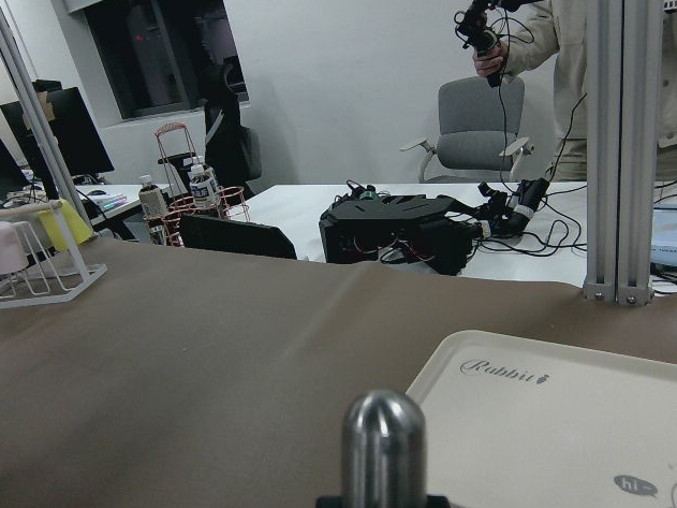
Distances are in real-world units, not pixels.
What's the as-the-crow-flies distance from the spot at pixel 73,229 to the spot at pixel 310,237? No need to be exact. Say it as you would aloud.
fifty-three centimetres

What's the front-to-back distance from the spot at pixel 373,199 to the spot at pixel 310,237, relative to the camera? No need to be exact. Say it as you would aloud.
eighteen centimetres

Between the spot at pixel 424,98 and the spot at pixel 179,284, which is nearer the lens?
the spot at pixel 179,284

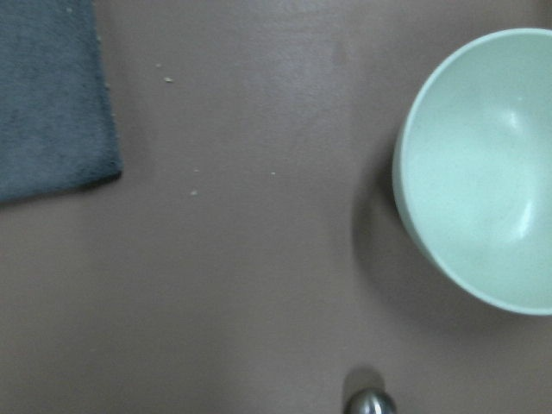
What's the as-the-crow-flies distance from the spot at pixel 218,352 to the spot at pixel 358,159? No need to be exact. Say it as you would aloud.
fourteen centimetres

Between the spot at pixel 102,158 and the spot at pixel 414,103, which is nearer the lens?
the spot at pixel 414,103

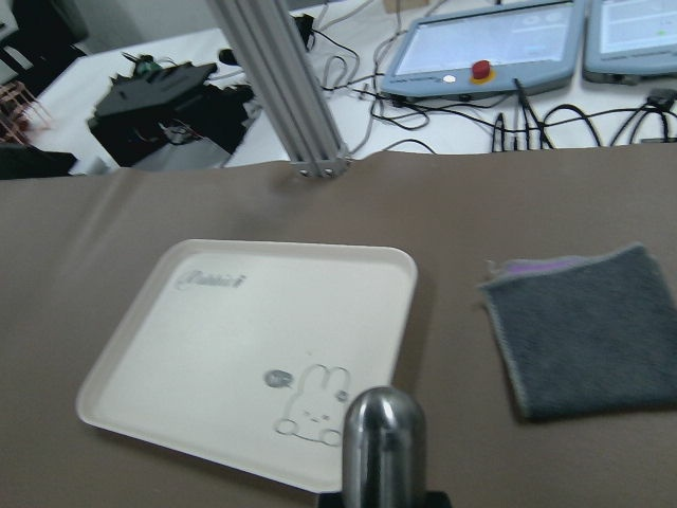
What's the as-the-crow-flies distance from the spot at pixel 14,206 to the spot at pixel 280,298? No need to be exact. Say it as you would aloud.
sixty centimetres

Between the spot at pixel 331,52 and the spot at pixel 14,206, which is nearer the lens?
the spot at pixel 14,206

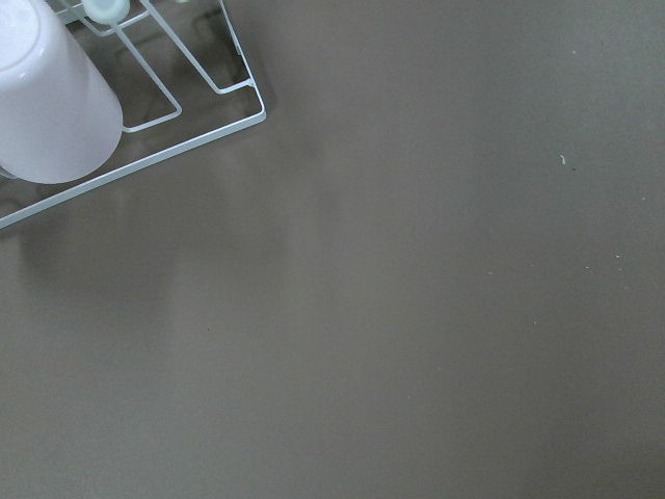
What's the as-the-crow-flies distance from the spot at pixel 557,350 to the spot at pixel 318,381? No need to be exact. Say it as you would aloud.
eighteen centimetres

